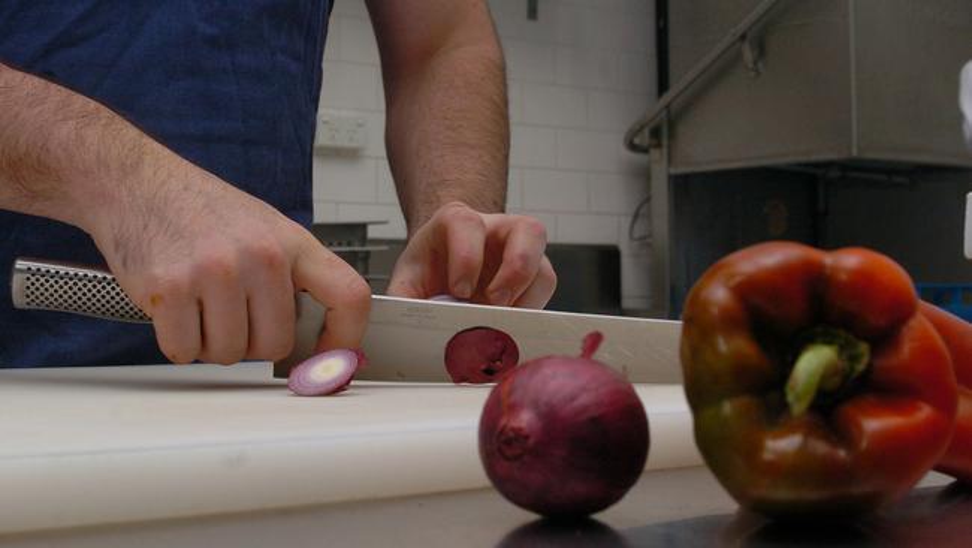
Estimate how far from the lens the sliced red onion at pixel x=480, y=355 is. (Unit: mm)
Depth: 886mm.
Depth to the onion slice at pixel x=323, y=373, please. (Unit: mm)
Approximately 814mm.
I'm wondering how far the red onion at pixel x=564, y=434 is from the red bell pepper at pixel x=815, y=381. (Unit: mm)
About 84mm apart.
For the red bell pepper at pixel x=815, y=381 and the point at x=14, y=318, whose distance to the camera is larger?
The point at x=14, y=318 is farther.
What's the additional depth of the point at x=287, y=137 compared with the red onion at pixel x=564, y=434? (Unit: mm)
Depth difference is 602mm.
